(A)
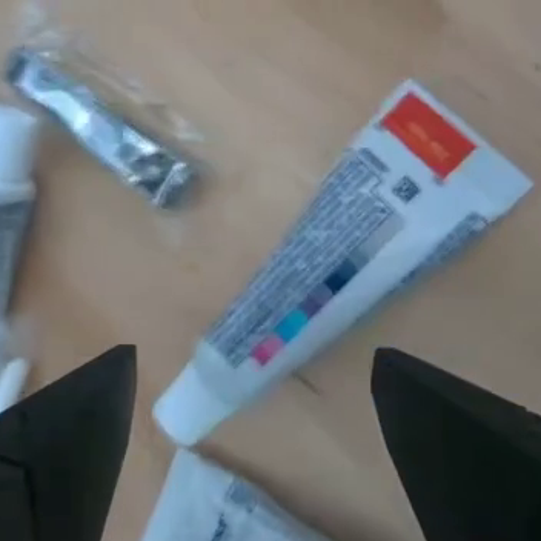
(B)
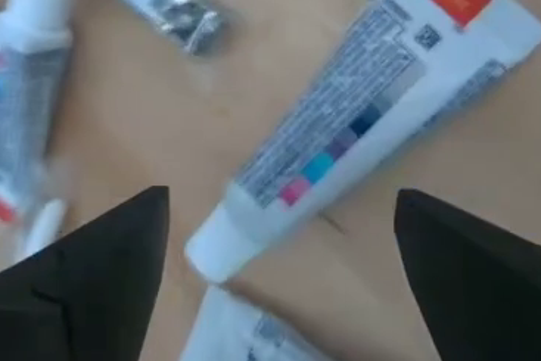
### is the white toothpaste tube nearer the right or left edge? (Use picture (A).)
right

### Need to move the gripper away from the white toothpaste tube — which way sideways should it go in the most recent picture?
left

